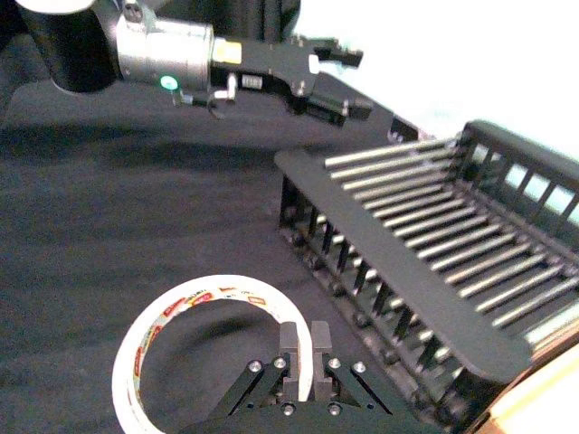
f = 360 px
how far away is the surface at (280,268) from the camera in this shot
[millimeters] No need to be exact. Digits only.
305
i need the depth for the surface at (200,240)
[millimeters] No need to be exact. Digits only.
328
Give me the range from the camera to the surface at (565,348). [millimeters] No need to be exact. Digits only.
219
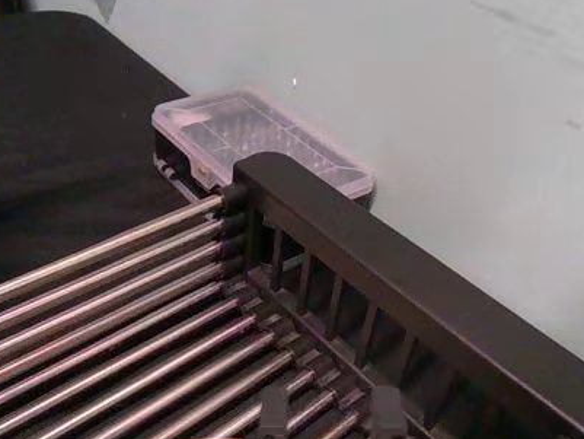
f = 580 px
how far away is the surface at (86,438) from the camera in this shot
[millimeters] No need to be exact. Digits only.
262
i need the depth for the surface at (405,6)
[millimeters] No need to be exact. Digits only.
330
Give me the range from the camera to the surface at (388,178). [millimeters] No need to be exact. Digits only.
388
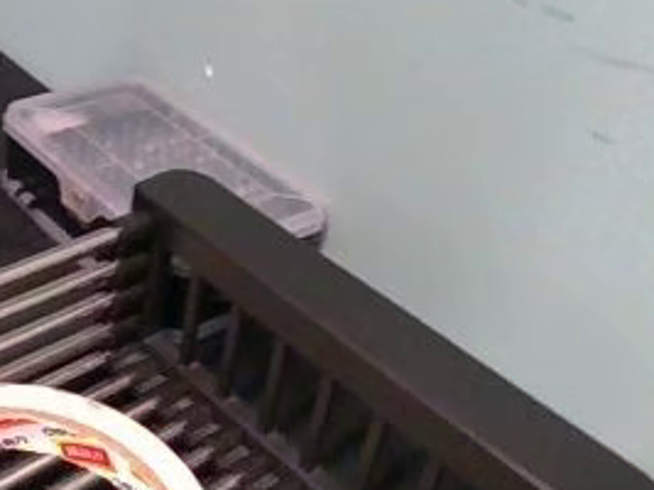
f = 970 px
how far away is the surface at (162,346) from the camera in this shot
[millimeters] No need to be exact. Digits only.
405
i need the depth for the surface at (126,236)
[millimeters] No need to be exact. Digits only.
370
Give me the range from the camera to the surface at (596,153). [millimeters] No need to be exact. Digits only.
365
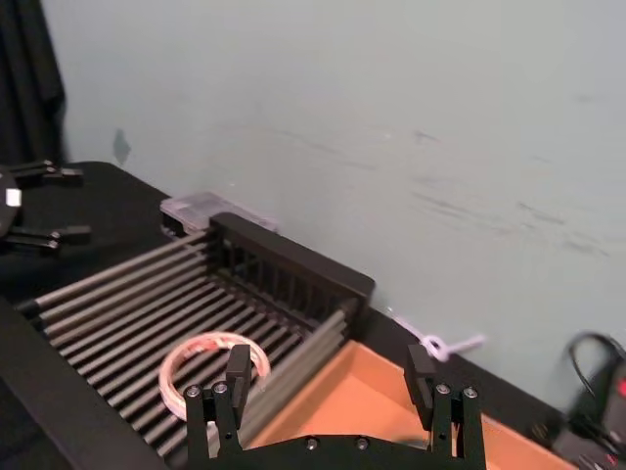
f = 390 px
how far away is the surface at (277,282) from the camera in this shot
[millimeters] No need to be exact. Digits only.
435
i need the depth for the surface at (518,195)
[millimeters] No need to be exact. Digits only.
341
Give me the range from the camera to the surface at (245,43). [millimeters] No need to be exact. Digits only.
493
